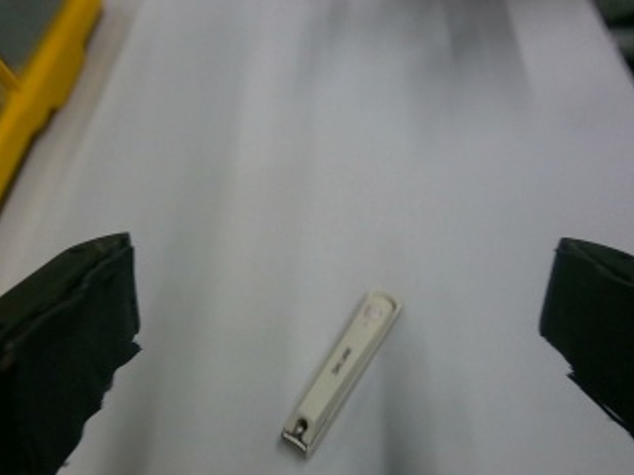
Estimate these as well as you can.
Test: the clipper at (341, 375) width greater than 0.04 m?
No.
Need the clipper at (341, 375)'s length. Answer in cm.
About 7 cm.
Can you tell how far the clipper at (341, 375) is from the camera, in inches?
About 6 in.
